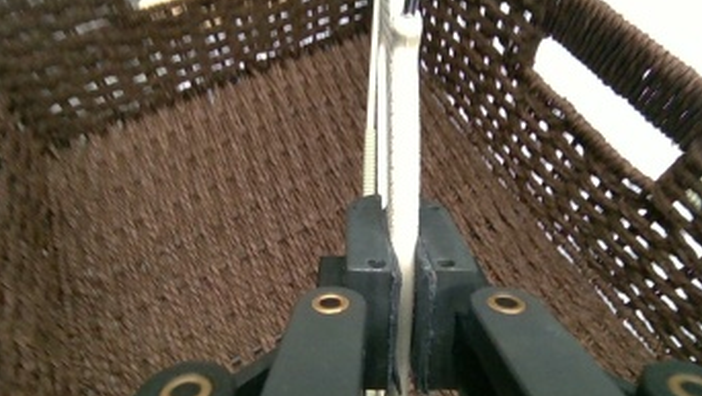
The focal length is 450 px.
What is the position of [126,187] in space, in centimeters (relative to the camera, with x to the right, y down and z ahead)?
(-13.7, -0.6, 27.1)

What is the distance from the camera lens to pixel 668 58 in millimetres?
160

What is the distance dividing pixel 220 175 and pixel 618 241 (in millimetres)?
221

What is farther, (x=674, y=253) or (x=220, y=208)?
(x=220, y=208)

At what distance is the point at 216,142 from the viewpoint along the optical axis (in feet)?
0.943

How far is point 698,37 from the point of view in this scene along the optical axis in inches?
13.60

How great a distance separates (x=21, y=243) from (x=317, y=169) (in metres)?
0.157

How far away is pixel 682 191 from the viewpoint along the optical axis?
6.86 inches

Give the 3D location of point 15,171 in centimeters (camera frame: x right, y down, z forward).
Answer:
(-17.6, -1.4, 23.0)

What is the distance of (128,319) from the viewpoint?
0.755 feet

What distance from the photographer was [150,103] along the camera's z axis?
0.295 m

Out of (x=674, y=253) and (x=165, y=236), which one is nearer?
(x=674, y=253)

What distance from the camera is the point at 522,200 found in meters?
0.264

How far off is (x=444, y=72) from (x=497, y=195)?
0.089 meters

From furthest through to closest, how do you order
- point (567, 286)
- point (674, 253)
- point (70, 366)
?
point (567, 286), point (70, 366), point (674, 253)

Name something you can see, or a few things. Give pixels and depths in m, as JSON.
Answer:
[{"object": "basket", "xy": [167, 216], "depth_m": 0.260}]

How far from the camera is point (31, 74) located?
249 mm

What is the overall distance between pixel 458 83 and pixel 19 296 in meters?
0.258
